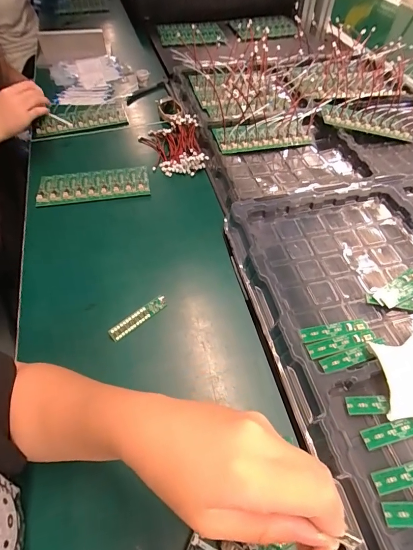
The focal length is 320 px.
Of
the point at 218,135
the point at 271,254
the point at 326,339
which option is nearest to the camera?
the point at 326,339

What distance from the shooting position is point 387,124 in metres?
0.677

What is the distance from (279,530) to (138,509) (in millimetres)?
224

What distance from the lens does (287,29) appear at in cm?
100.7

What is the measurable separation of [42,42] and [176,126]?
563 mm

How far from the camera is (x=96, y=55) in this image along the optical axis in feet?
2.976

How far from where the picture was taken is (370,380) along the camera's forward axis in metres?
0.350

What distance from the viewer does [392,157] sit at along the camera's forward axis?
0.669 m

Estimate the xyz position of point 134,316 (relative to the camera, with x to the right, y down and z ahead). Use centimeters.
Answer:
(-9.5, 5.5, 42.7)

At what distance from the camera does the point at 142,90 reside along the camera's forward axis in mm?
813

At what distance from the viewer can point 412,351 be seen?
1.168 feet

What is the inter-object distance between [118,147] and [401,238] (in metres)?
0.575

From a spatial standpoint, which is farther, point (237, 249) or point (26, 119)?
point (26, 119)

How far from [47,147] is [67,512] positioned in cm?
66.0

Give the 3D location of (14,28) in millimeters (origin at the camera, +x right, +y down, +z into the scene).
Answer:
(-679, -876, 1151)

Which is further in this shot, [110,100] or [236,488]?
[110,100]

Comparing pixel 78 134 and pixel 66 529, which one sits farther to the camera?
pixel 78 134

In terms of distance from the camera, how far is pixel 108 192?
577mm

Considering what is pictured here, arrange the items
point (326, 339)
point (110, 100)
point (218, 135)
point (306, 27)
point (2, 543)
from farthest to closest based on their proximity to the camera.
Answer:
point (306, 27) → point (110, 100) → point (218, 135) → point (326, 339) → point (2, 543)

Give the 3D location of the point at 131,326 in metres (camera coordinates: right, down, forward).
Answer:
(-0.099, 0.067, 0.424)

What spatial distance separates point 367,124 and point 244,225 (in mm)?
420

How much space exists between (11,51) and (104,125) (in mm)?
874

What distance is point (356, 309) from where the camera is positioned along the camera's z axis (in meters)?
0.415
